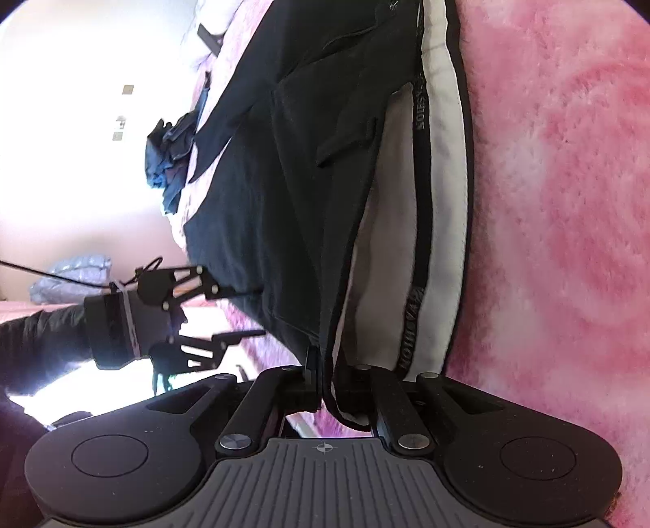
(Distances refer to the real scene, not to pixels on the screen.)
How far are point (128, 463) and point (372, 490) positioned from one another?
47 millimetres

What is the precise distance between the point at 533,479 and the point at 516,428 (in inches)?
0.69

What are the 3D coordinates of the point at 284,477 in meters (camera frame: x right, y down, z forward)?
(-0.005, 0.036, 0.048)

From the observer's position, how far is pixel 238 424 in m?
0.064

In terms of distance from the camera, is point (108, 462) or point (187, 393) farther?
point (187, 393)

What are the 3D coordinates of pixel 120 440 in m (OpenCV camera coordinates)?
(-0.042, 0.035, 0.050)

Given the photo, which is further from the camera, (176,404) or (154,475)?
(176,404)

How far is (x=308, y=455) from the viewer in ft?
0.176

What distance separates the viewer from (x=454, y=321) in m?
0.137

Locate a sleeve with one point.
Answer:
(40, 341)

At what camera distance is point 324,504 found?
0.041 metres

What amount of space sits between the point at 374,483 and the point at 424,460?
12mm

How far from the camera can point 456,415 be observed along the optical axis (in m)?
0.064

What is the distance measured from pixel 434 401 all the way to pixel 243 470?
52 millimetres

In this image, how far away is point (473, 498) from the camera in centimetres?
3.8

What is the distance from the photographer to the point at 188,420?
0.062 meters

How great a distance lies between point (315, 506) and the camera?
4.1 cm
